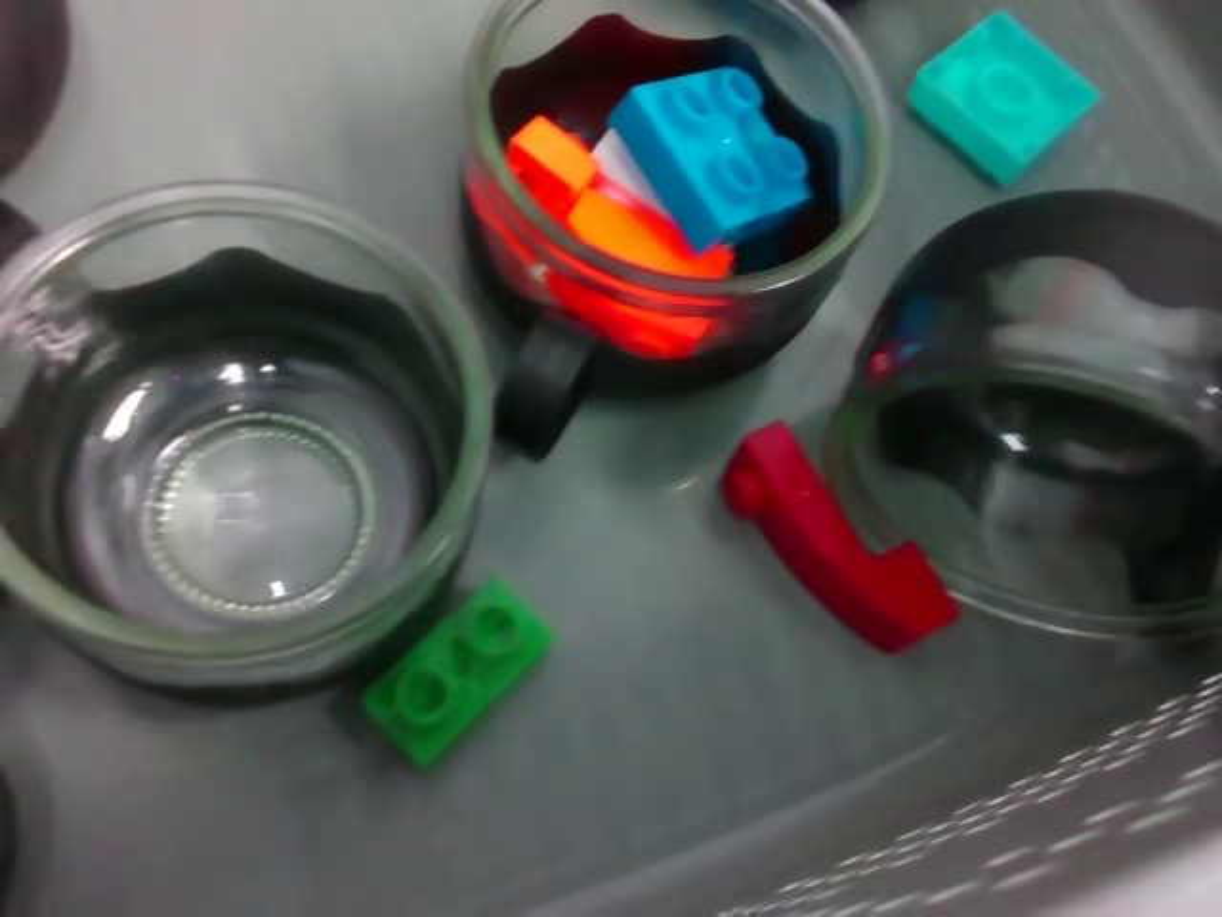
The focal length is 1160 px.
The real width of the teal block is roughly 0.033 metres.
